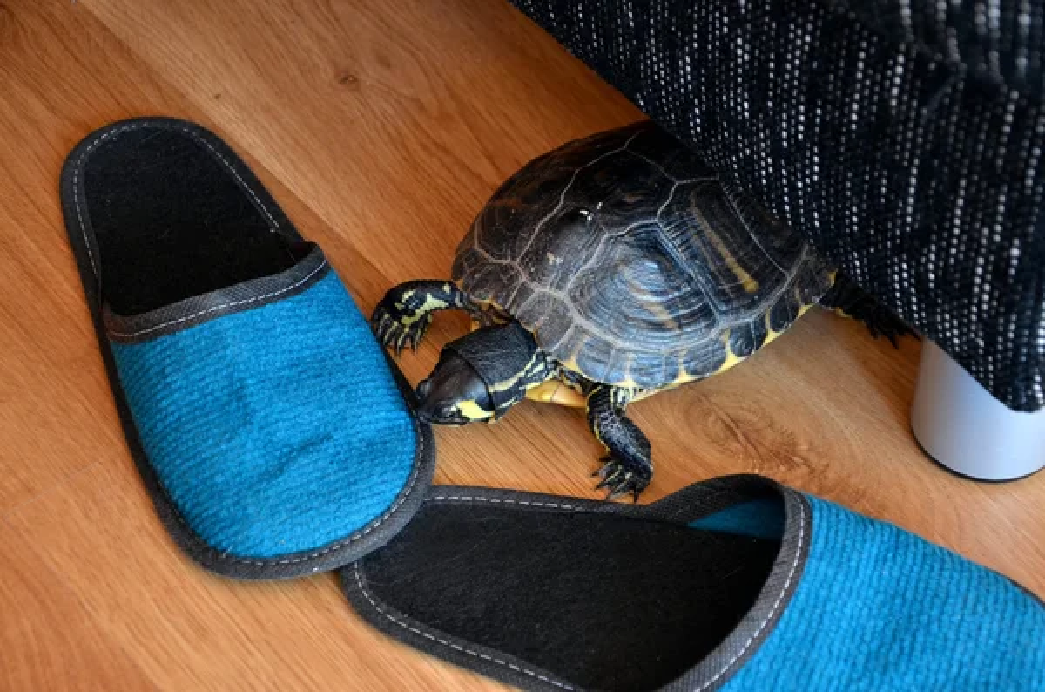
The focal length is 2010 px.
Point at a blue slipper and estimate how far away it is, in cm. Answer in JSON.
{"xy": [235, 359], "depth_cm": 101.4}
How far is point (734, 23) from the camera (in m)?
0.872
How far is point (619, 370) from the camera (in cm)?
100.9
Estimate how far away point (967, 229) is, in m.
0.824
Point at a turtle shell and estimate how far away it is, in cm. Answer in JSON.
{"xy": [638, 262], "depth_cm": 101.2}
